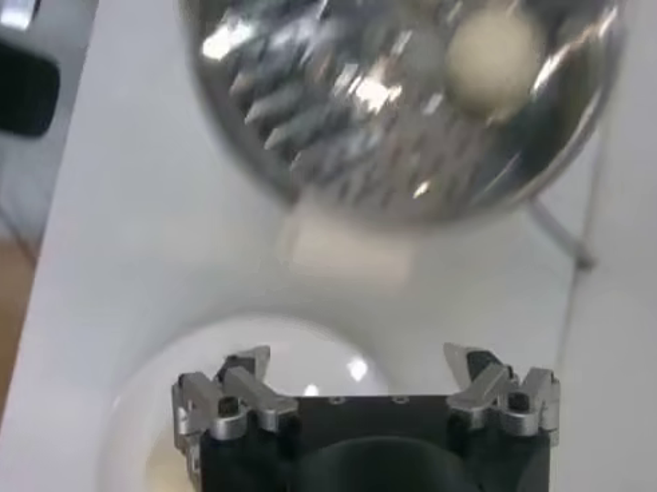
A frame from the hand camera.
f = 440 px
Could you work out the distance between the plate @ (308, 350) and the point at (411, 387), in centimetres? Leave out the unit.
12.9
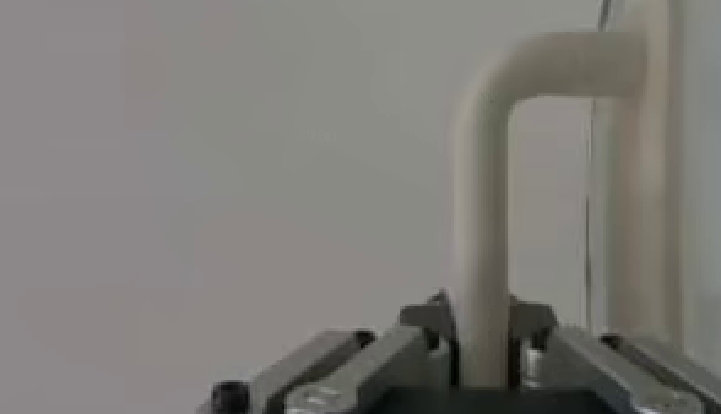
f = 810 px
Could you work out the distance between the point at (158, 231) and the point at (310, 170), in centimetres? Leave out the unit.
12.1
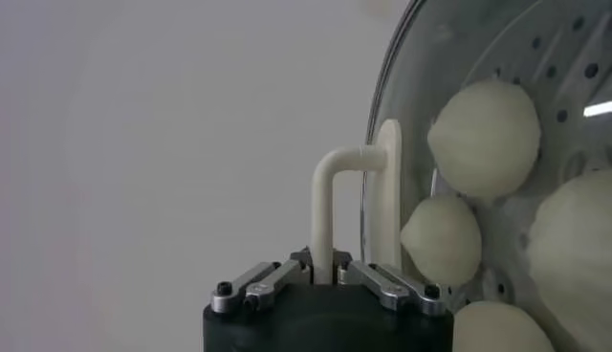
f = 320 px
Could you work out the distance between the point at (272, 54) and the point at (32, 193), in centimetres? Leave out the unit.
44.6
